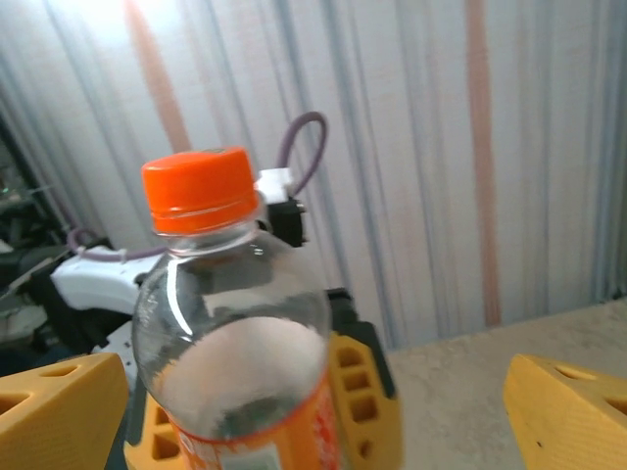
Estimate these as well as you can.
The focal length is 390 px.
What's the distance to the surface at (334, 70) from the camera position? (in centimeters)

63.7 centimeters

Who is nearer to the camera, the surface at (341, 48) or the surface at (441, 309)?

the surface at (341, 48)

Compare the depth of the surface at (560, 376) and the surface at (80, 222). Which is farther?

the surface at (80, 222)

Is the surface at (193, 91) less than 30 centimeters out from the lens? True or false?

false

